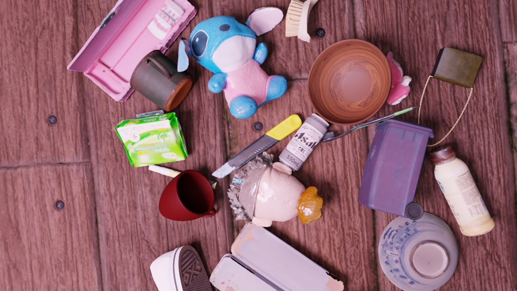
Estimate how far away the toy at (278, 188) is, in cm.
66.2
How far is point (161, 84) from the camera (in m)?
0.62
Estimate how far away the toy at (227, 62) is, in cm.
66.6
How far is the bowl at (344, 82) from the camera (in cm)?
65.9
